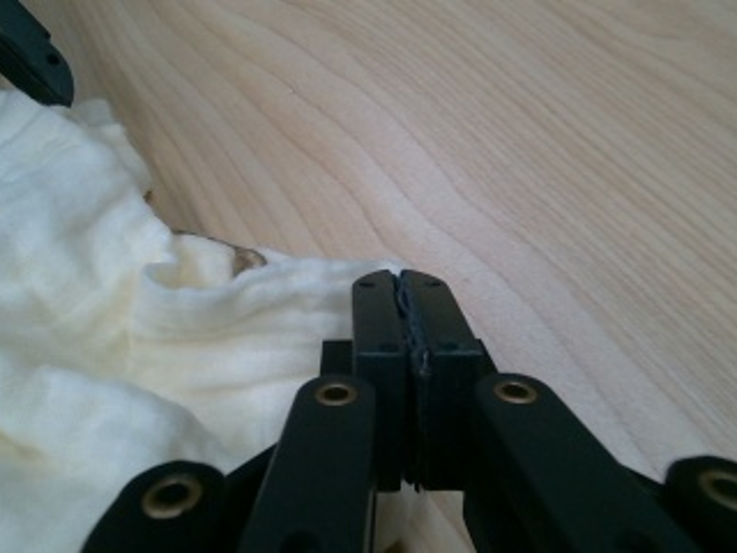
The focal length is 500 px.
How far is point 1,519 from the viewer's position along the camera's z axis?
0.238 feet

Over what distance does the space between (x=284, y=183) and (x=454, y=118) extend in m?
0.058

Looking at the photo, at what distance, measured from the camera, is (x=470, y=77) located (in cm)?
17.0

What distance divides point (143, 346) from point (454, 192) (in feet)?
0.306

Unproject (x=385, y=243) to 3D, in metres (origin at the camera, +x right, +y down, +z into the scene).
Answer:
(0.005, -0.009, 0.139)

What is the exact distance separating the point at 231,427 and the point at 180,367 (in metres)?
0.015

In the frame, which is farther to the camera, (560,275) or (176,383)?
(560,275)

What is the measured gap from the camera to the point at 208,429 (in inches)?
3.65

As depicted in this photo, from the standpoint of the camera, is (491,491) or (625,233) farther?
(625,233)

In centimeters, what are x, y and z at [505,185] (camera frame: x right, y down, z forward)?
(4.0, -2.6, 14.7)

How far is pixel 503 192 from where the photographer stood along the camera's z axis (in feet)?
0.477

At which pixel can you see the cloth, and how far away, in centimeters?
(40,381), 8.3 centimeters

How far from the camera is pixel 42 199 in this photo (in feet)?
0.306

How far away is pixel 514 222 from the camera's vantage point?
0.140m

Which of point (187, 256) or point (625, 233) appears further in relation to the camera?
point (625, 233)

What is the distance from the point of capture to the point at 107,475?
0.079m

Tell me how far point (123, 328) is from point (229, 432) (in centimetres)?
2.9

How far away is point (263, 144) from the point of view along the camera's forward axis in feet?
0.526
